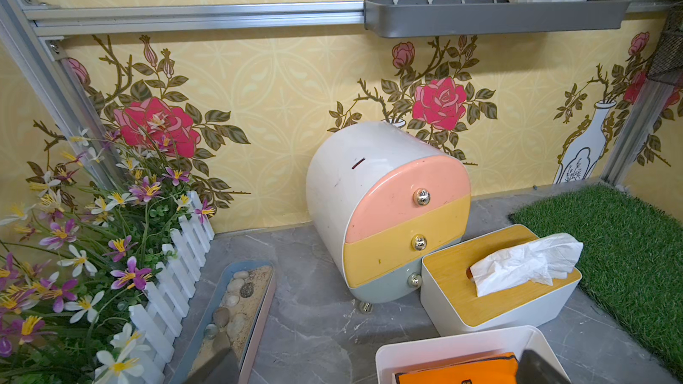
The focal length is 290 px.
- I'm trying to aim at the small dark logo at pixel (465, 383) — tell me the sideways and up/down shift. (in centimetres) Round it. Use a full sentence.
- The planar move that aligns the end effector with the small dark logo at pixel (465, 383) is 10 centimetres right and 22 centimetres down.
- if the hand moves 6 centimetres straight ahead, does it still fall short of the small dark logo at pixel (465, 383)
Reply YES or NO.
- YES
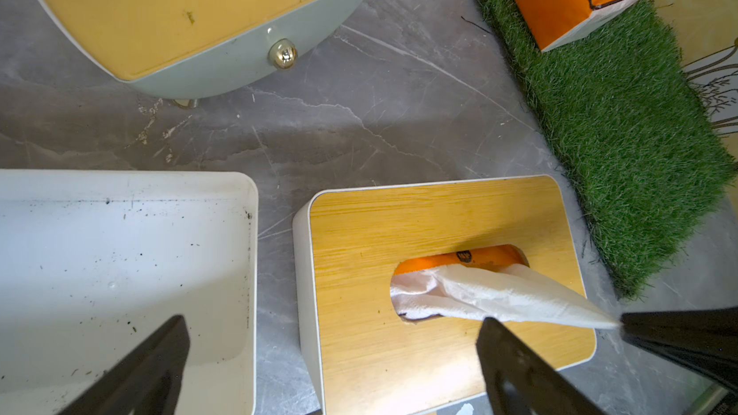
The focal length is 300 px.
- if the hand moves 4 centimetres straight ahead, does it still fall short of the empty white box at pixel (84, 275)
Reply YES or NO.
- YES
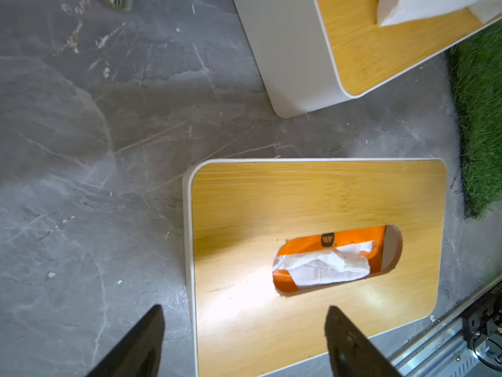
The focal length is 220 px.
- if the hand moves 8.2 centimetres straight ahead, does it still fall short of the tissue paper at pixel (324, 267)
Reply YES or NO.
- NO
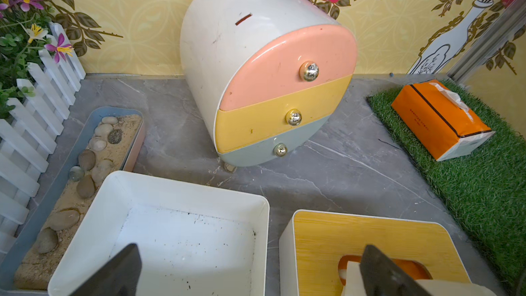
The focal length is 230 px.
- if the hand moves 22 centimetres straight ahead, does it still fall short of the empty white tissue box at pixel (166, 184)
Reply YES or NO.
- NO
